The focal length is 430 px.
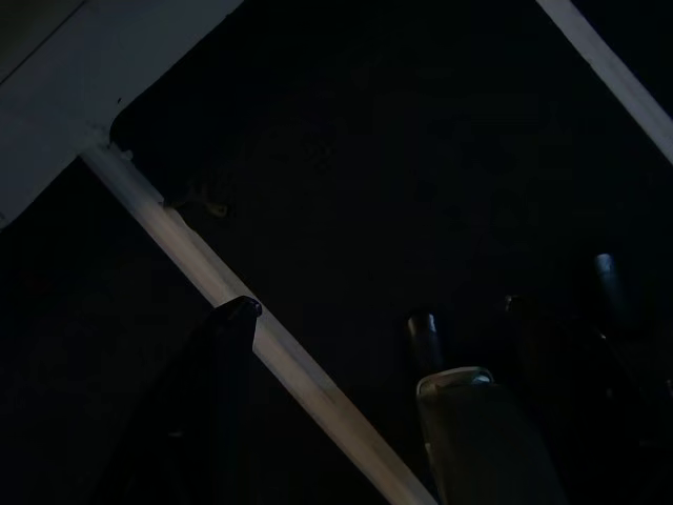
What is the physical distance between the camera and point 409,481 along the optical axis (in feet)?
2.244

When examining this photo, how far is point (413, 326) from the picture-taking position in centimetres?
66.9

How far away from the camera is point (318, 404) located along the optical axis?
2.304 ft

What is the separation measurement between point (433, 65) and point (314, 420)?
60.1 centimetres

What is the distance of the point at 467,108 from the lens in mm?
671

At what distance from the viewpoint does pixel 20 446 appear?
0.729m

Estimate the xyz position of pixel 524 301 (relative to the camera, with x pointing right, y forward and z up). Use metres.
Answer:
(0.046, 0.109, -0.013)

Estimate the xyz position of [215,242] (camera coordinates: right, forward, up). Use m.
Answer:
(-0.206, 0.699, 0.012)

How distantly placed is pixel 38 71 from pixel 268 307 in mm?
545

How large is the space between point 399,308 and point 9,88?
2.416 feet

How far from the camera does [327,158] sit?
684 mm

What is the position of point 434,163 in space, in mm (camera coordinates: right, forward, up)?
(148, 676, 137)

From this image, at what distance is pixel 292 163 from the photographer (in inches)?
27.04

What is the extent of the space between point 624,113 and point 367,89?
0.398 metres

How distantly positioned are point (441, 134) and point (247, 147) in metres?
0.309

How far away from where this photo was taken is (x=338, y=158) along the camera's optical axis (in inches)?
26.89

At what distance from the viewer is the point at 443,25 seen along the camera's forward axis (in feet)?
2.197

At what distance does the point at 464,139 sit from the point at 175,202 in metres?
0.476
